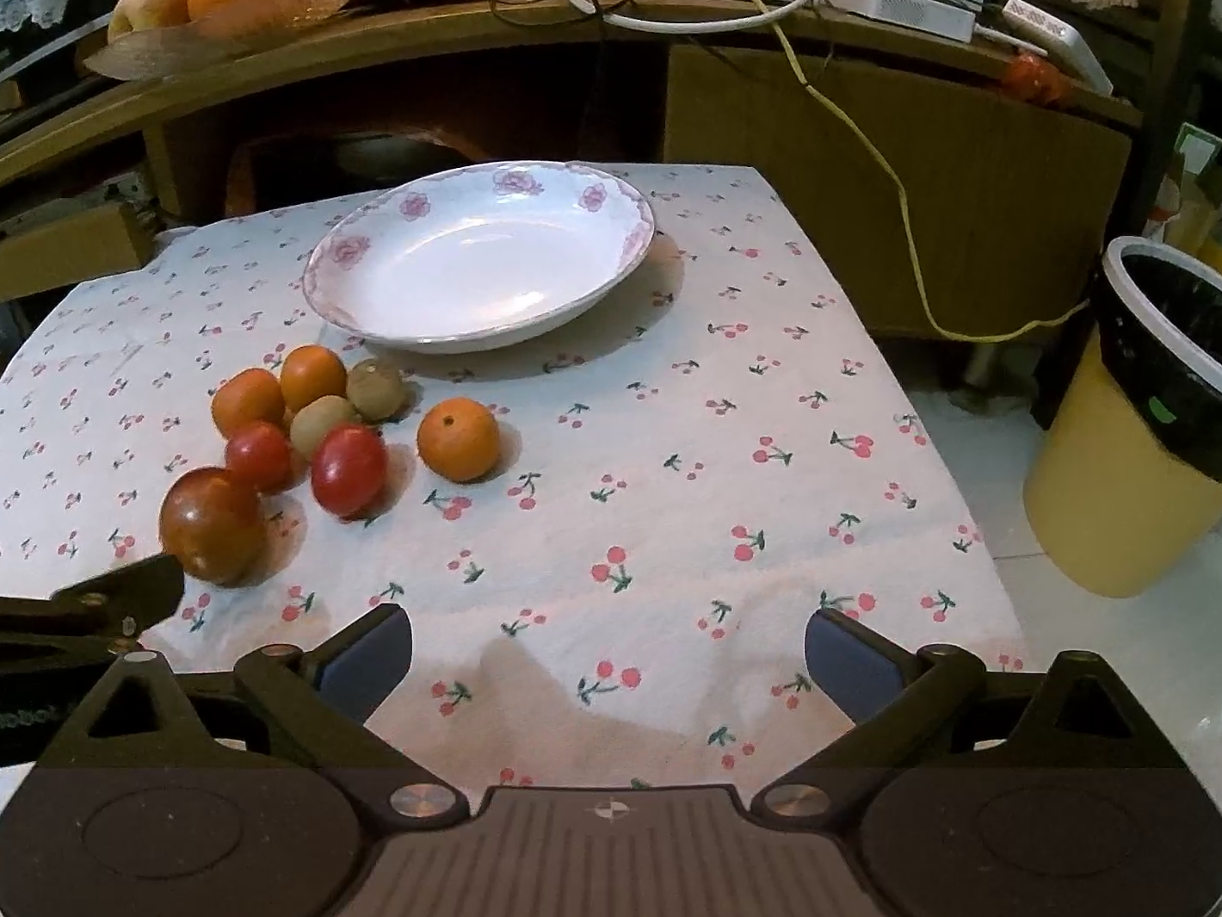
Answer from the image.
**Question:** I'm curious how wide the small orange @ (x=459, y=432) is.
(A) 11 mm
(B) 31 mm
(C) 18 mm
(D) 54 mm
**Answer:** B

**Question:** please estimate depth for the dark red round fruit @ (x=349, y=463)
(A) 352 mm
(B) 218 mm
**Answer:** B

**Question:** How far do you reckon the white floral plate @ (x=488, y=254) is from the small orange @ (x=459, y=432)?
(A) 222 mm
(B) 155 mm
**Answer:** B

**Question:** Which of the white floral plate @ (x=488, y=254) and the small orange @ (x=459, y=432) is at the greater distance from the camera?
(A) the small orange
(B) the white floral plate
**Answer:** B

